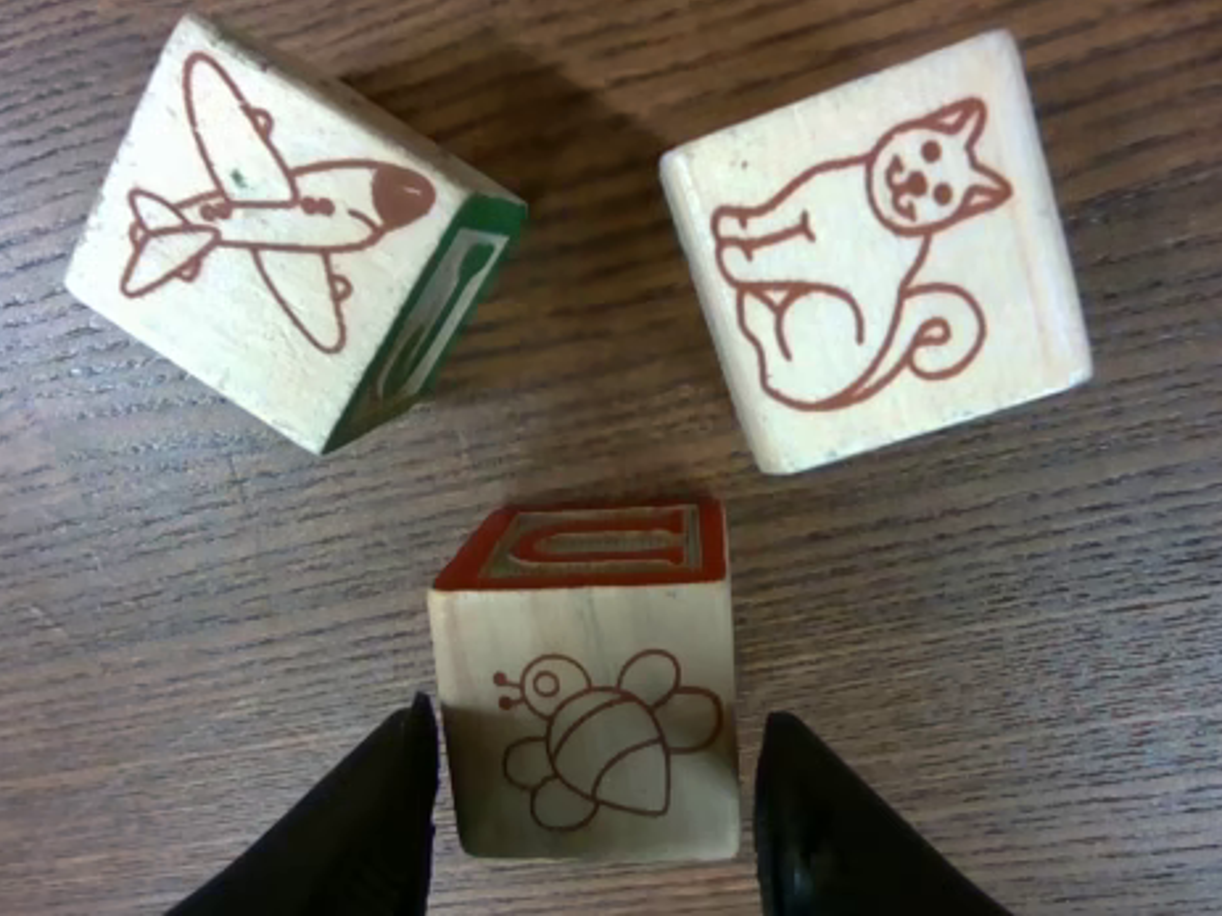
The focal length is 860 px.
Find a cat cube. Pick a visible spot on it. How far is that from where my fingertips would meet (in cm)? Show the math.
Where the fingertips would meet: pixel (593, 753), depth ~ 9.5 cm
Cat cube: pixel (864, 204), depth ~ 7.1 cm
Forward = object depth - fingertip depth = 7.1 - 9.5 = -2.4 cm
Right of the fingertips ~ 2.3 cm
Down from the fingertips ~ -5.4 cm
Total distance = sqrt(forward**2 + right**2 + down**2) = sqrt((-2.4)**2 + 2.3**2 + (-5.4)**2) = 6.3 cm
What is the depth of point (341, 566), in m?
0.117
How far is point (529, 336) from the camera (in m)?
0.108
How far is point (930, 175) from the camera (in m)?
0.070
